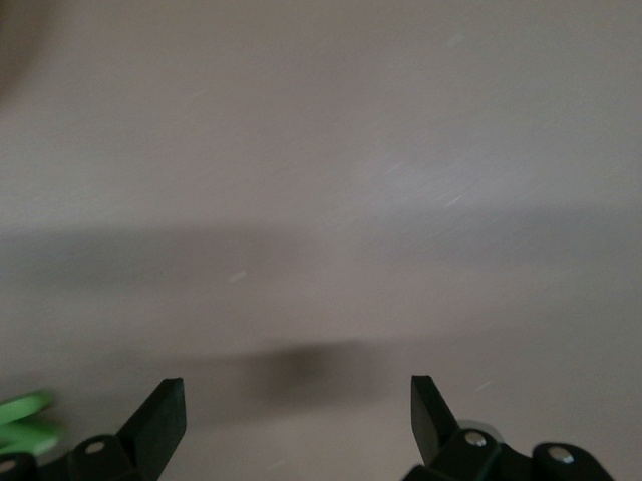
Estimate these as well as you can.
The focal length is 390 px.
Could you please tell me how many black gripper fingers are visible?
There are two black gripper fingers visible.
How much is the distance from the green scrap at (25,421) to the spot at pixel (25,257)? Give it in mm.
about 83 millimeters
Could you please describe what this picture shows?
A black two-fingered gripper is open over a plain, greyish, slightly shiny surface, with part of a bright green object at the lower left edge.
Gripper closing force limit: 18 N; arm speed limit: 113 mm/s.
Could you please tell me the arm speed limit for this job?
113 mm/s
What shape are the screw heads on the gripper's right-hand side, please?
Round
